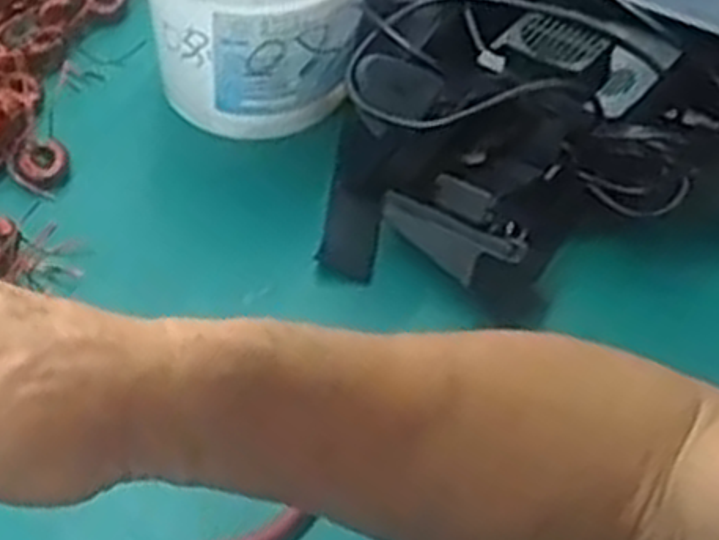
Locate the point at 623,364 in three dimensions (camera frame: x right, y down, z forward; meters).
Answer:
(0.089, 0.032, 0.445)

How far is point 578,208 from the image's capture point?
58.5 cm

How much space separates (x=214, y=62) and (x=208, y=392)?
11.67 inches

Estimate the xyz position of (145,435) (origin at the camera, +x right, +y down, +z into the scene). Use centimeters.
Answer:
(-5.9, 4.6, 33.0)

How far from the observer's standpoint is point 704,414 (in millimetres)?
438

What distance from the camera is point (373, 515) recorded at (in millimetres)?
403

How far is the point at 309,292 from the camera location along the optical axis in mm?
582

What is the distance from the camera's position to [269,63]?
596 millimetres

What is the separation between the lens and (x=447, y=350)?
0.404 m

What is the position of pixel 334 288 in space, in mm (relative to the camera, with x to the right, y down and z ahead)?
(-13, 9, 583)

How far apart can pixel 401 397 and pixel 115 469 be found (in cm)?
9.8

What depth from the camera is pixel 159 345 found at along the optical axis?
1.066 feet

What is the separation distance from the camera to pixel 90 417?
30.5 cm

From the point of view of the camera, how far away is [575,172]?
0.593 meters

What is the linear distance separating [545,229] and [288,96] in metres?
0.145
